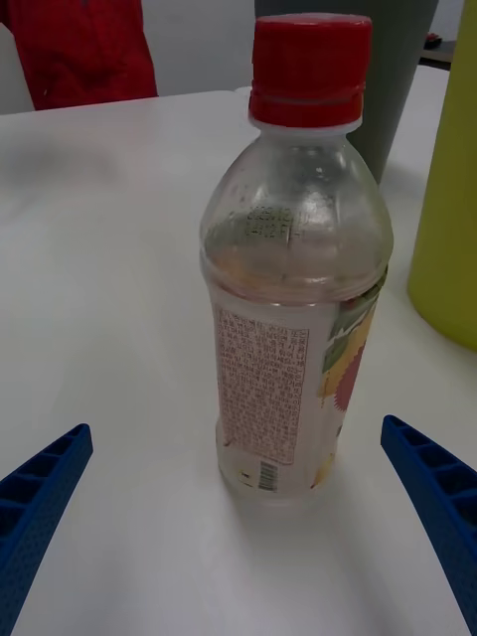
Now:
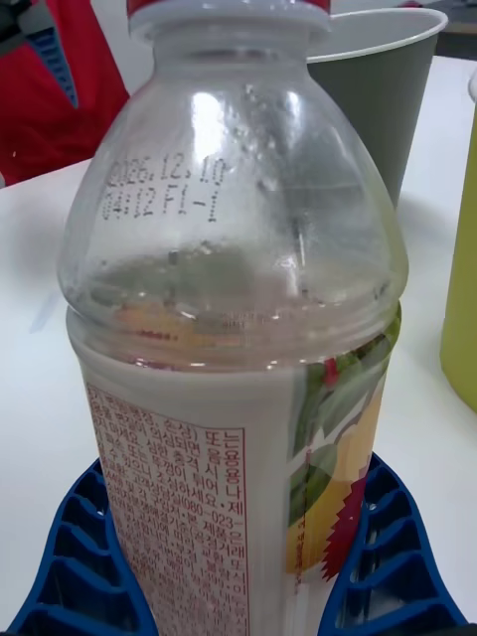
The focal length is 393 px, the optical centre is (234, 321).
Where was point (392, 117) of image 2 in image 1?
[383, 39]
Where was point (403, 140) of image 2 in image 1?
[392, 74]
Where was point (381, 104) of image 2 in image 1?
[374, 20]
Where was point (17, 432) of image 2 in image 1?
out of view
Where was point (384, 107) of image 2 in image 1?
[377, 24]
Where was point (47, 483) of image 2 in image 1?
out of view
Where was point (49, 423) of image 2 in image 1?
out of view
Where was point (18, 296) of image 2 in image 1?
out of view
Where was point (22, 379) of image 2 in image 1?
out of view
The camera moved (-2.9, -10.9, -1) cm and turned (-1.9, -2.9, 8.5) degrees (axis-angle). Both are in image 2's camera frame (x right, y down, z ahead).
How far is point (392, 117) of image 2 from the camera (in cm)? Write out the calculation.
In image 1: (383, 39)
Lens distortion: too large to triangulate
Depth by eye ~ 35.9 cm
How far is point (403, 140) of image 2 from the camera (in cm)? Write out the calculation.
In image 1: (392, 74)
Lens distortion: small
Without the rotation = (392, 74) rotated by (1.9, 2.9, -8.5) degrees = (378, 27)
Parallax in y = 27 - 140 = -113 px
Pixels from centre = 27 - 321 = -294 px
Depth = (focal length * move down - pixels from centre * move ahead) / parallax = (393 * (-10.9) - (-294) * (-1)) / (-113) = (-4283.7 - 294) / (-113) = -4577.7 / (-113) = 40.5 cm
